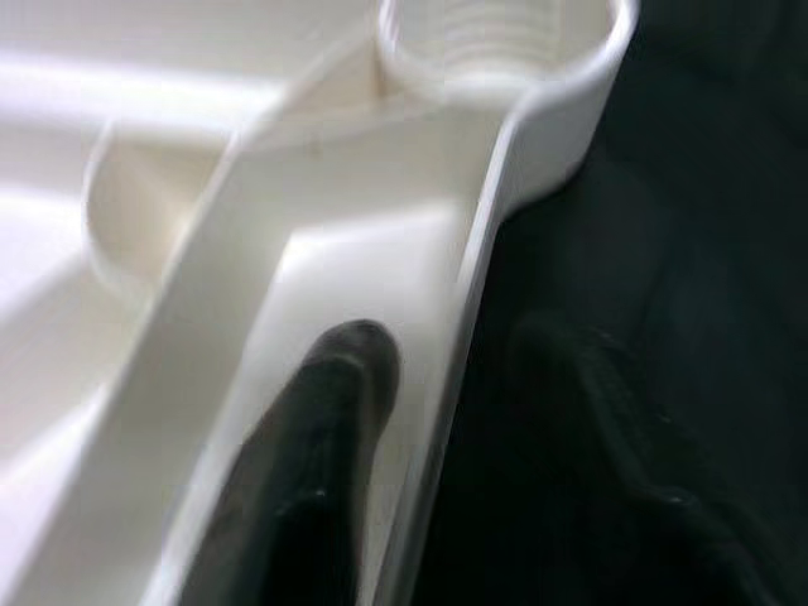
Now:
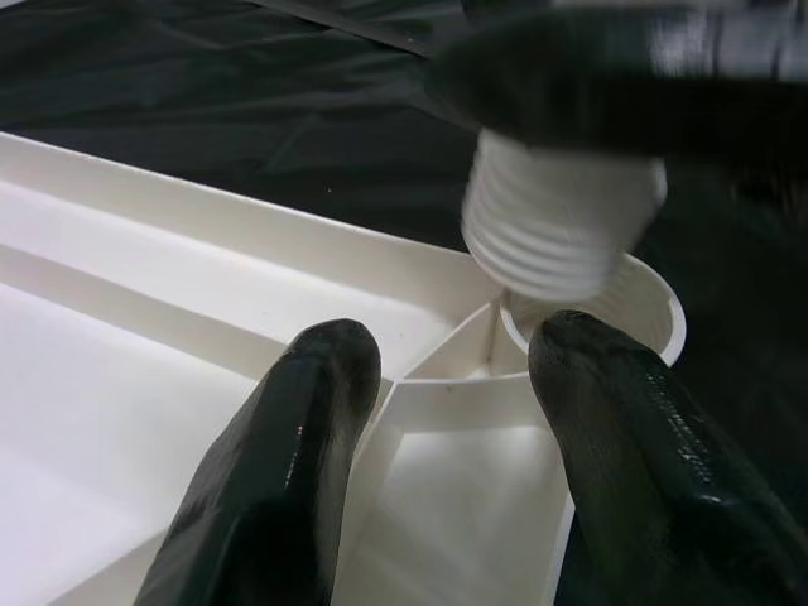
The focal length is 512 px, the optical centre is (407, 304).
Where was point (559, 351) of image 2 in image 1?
on the gripper
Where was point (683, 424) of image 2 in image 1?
on the gripper
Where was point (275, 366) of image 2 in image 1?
on the gripper
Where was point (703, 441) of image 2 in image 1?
on the gripper
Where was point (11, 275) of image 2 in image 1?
out of view
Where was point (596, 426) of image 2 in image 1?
on the gripper
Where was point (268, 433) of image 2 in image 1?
on the gripper
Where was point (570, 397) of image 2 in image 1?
on the gripper
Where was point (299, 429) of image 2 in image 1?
on the gripper
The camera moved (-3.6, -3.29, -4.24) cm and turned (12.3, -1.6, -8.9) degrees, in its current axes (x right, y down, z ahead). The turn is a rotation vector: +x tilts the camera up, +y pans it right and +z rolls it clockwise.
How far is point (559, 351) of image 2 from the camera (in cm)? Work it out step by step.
Match in image 1: it moves with the camera, so can't triangulate
Estimated depth ~ 8.8 cm
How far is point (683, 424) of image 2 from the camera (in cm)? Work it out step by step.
Match in image 1: it moves with the camera, so can't triangulate
Estimated depth ~ 6.2 cm
